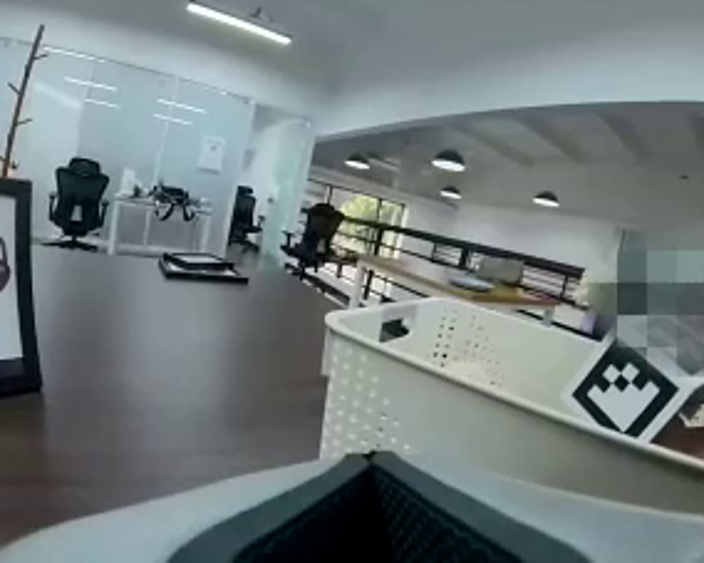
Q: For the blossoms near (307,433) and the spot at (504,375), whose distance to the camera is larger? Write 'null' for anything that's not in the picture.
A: null
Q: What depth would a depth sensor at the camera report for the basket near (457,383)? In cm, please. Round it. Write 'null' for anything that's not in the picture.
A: 19 centimetres
